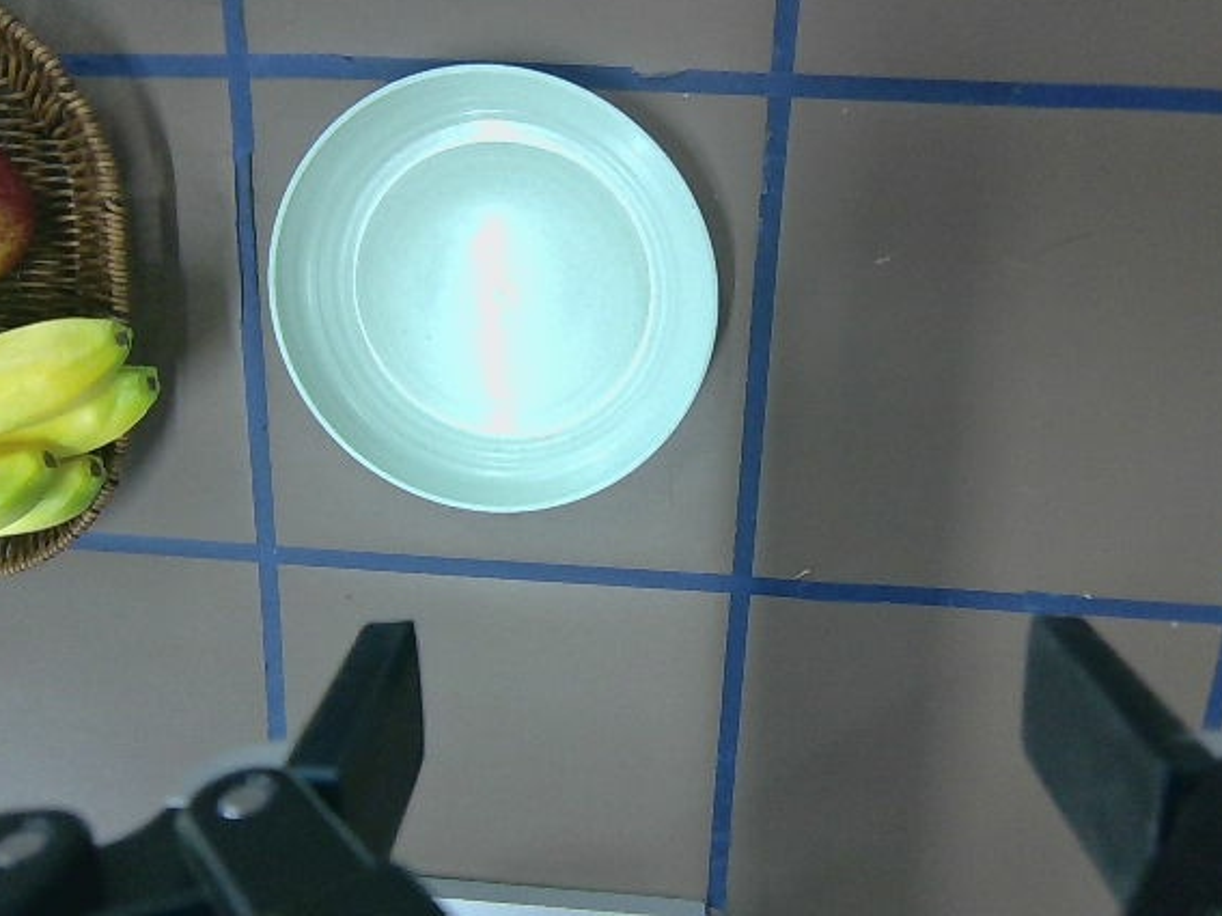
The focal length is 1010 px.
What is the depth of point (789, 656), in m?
0.505
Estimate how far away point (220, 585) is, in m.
0.514
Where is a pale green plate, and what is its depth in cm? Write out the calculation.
Pixel: (494, 279)
Opposite edges: (270, 287), (716, 287)
Apparent size = 716 − 270 = 446 px
Actual size ≈ 19.7 cm
Depth = focal length × actual size ÷ apparent size = 1010 × 19.7 ÷ 446 = 44.6 cm
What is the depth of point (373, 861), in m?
0.083
